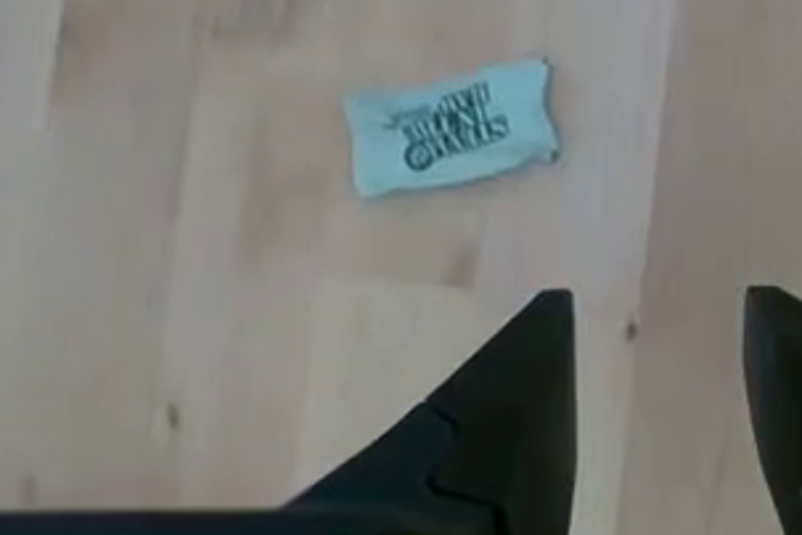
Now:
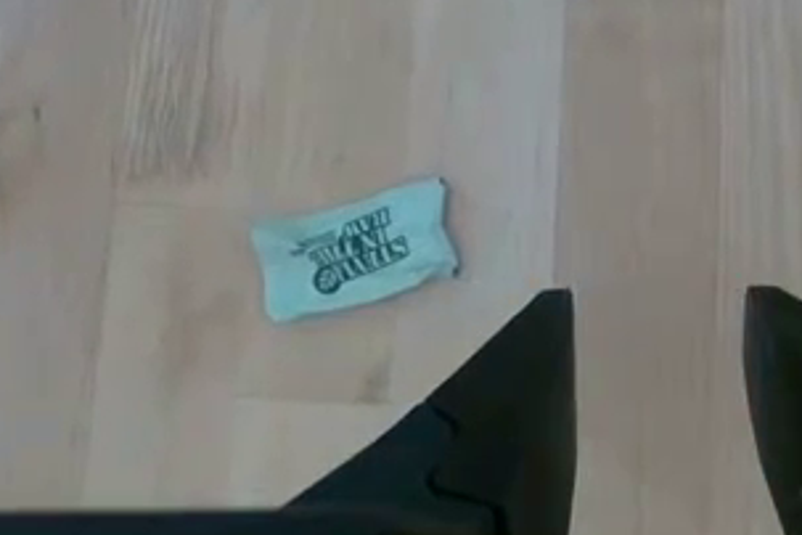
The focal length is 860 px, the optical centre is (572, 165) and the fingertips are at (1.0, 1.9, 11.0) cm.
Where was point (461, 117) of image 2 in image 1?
out of view
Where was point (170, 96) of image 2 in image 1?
out of view
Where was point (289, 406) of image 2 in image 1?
[375, 286]
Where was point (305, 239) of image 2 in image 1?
[399, 112]
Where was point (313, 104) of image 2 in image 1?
out of view
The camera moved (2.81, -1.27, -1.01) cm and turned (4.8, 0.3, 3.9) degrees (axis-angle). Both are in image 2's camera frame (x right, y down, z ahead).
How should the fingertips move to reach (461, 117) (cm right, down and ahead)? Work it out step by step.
Match in image 1: out of view, so can't triangulate
Estimated depth ≈ 25.3 cm
Right of the camera = (x − centre x) × depth / focal length = (461 − 572) × 25.3 / 860 = -3.3 cm
Down from the camera = (y − centre y) × depth / focal length = (117 − 165) × 25.3 / 860 = -1.4 cm
From the fingertips = (right, down, depth) − fingertips = (-3.3, -1.4, 25.3) − (1.0, 1.9, 11.0) = (-4.3, -3.3, 14.3) cm
Would the fingertips close on that exact spot? no
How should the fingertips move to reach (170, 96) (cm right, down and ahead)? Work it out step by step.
Match in image 1: out of view, so can't triangulate
Estimated depth ≈ 26.5 cm
Right of the camera = (x − centre x) × depth / focal length = (170 − 572) × 26.5 / 860 = -12.4 cm
Down from the camera = (y − centre y) × depth / focal length = (96 − 165) × 26.5 / 860 = -2.1 cm
From the fingertips = (right, down, depth) − fingertips = (-12.4, -2.1, 26.5) − (1.0, 1.9, 11.0) = (-13.4, -4.0, 15.5) cm
Would the fingertips close on that exact spot? no
